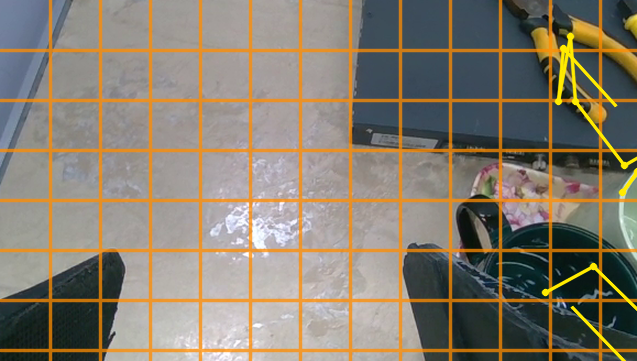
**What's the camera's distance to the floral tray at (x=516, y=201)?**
about 14.7 inches

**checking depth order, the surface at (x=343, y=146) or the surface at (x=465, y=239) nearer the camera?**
the surface at (x=465, y=239)

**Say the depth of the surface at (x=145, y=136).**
about 15.7 inches

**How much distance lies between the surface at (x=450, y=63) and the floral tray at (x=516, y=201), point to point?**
about 4.7 inches

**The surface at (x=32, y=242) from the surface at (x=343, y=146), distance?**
about 10.4 inches

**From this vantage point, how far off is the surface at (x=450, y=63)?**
about 14.5 inches

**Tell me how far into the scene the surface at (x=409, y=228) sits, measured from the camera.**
about 14.6 inches

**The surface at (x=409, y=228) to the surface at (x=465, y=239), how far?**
about 1.9 inches

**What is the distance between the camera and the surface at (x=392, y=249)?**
about 14.4 inches

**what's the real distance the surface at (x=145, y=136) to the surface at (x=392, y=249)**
about 9.0 inches

